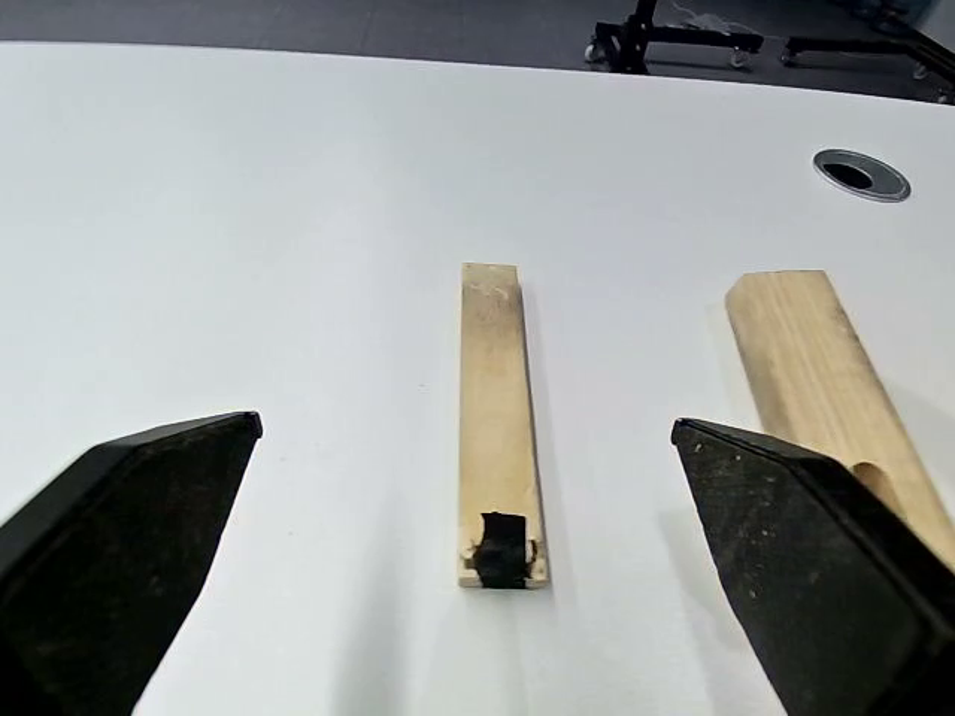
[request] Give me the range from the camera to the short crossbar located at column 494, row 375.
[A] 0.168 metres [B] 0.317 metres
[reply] [A] 0.168 metres
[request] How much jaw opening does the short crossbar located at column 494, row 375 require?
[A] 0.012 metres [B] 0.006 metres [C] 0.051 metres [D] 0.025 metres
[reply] [D] 0.025 metres
